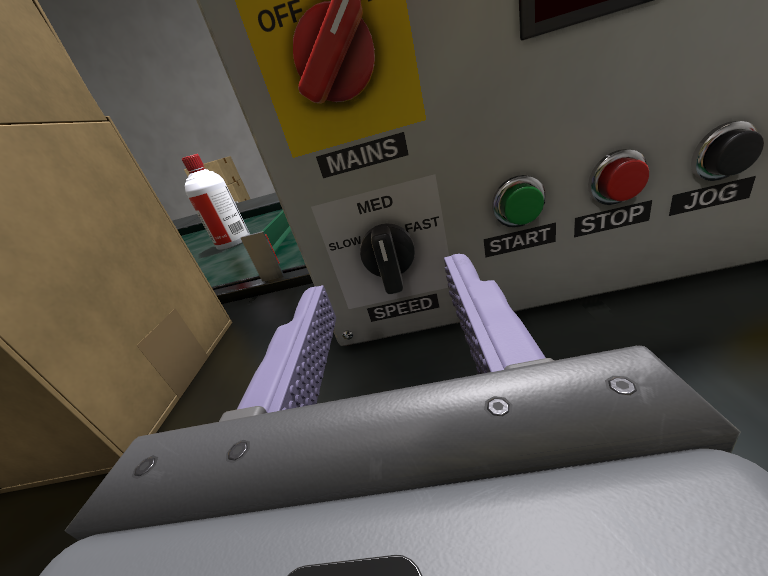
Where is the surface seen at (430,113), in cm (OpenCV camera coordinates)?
(2.4, -9.1, 16.5)

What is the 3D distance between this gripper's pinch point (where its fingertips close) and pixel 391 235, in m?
0.04

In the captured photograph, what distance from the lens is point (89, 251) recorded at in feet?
0.67

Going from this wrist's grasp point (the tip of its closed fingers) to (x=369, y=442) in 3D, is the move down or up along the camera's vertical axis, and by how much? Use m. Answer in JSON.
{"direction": "down", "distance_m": 0.027}

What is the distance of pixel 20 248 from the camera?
0.17m

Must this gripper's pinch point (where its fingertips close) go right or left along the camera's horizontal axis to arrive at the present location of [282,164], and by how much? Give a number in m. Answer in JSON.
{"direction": "left", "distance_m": 0.058}

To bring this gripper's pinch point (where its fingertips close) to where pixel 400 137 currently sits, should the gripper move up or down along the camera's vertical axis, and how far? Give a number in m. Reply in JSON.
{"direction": "up", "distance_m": 0.081}

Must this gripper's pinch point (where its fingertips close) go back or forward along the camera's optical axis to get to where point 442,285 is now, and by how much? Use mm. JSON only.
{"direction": "forward", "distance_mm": 62}

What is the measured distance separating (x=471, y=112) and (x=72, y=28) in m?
5.64

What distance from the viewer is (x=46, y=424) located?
0.18 meters

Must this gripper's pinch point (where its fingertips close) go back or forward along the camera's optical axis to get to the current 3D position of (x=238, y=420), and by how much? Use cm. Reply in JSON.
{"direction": "back", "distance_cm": 8.3}

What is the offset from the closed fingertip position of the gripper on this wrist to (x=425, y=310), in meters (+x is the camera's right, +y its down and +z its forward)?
(0.028, 0.015, 0.072)

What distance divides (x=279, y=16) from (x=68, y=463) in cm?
27.8

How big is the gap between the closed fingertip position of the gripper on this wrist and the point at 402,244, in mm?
47

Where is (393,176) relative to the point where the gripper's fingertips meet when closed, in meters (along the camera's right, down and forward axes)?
(0.004, -0.064, 0.028)

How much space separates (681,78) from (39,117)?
35.8 centimetres

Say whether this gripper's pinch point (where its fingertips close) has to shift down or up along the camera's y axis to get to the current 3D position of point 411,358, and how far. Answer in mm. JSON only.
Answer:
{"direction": "down", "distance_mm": 48}

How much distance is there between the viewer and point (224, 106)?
12.851 feet

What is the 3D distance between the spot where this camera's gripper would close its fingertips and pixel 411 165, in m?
0.07

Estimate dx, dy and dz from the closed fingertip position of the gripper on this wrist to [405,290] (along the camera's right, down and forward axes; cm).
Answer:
(1.3, 0.1, 6.4)
